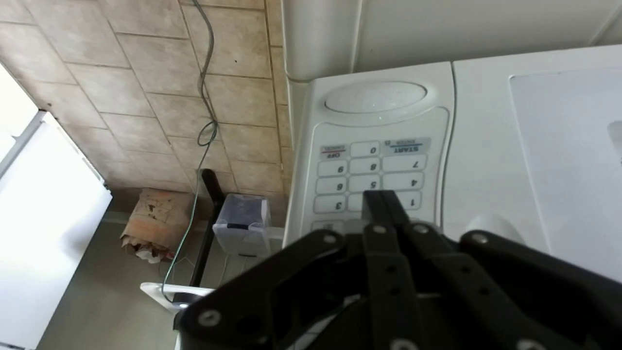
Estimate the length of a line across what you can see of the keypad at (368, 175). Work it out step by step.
Physical span ≈ 5.9 cm
Endpoints: (317, 178), (423, 173)
Span in pixels = sqrt((423 - 317)^2 + (178 - 173)^2) = 106 px
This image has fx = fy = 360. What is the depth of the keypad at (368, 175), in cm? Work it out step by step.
Depth = focal length * physical span / span in pixels = 360 * 5.9 / 106 = 20.0 cm
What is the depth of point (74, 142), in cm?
209.1
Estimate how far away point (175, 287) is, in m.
1.929
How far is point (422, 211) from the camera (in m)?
0.181
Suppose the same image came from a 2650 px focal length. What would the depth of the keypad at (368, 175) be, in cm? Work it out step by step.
Depth = focal length * physical span / span in pixels = 2650 * 5.9 / 106 = 147.5 cm
